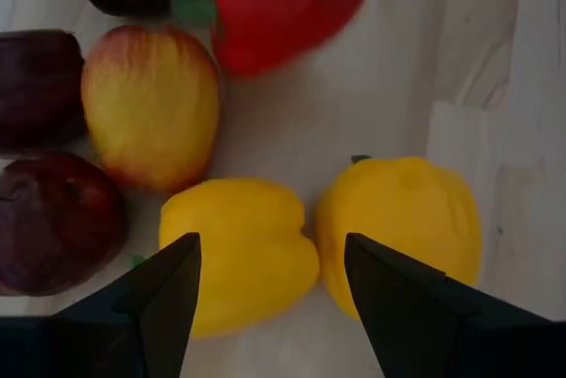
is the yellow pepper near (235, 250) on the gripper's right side no
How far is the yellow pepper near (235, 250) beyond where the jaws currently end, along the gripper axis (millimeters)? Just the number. 35
